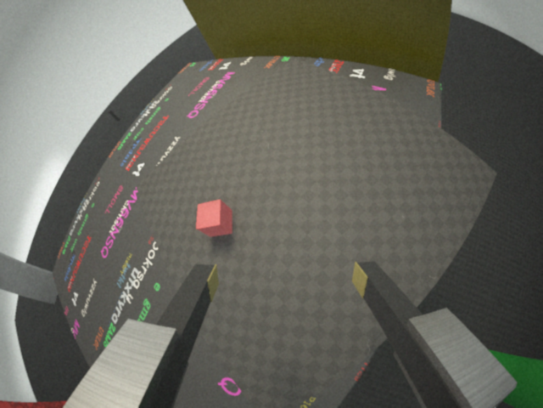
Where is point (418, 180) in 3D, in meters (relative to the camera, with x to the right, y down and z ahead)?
(0.182, -0.029, 0.227)

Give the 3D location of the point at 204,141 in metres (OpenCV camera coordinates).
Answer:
(-0.118, -0.111, 0.366)

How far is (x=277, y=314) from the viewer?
0.215 metres

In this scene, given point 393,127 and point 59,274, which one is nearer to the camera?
point 393,127

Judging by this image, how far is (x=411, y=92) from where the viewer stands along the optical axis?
28.6cm

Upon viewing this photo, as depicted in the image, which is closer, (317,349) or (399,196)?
(317,349)

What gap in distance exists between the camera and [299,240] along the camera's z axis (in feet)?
0.801

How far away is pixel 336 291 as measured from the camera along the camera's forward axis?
0.208 meters

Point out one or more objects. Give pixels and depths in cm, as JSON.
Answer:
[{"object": "block", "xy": [215, 218], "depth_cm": 24.9}]

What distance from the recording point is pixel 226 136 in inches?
13.93

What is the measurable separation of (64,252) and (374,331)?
0.708 meters

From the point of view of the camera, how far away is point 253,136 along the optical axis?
13.16 inches

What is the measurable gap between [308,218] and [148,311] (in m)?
0.266

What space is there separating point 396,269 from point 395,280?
0.039ft

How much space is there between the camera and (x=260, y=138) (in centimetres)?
32.7

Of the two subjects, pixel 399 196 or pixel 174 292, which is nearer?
pixel 399 196

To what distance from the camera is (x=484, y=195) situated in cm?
18.8

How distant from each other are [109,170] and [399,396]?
1347 mm
